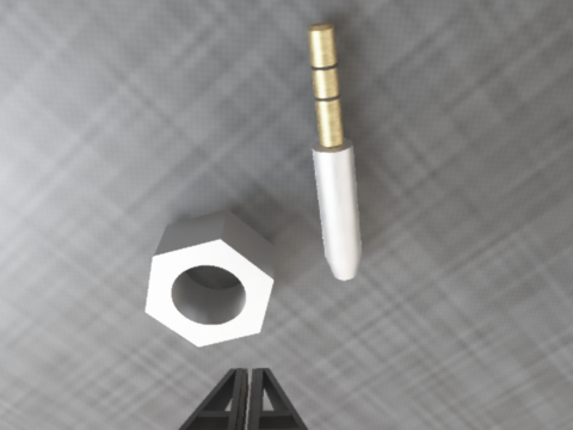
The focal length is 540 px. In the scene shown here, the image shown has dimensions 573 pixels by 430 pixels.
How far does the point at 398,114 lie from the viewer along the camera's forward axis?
0.141 metres

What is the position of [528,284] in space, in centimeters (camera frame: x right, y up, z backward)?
(7.5, -2.2, -16.6)

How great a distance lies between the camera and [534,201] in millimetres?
152

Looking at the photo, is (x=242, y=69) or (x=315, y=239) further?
(x=315, y=239)

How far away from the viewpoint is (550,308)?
171mm

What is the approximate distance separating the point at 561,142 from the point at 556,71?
2.0 centimetres

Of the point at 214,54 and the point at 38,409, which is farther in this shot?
the point at 38,409

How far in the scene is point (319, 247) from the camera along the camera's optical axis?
0.161 meters

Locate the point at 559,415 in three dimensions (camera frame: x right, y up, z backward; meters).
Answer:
(0.099, -0.073, -0.194)

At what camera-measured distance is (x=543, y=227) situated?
156 mm

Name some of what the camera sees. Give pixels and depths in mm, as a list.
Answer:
- nut (204, 303): 161 mm
- plug (333, 159): 136 mm

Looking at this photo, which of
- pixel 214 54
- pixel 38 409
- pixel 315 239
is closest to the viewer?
pixel 214 54

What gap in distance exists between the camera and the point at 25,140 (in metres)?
0.146

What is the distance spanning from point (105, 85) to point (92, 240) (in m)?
0.047

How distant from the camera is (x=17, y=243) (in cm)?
16.1

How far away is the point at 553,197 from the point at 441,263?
0.037m

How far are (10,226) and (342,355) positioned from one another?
0.109 meters

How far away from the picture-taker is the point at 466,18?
5.08 inches
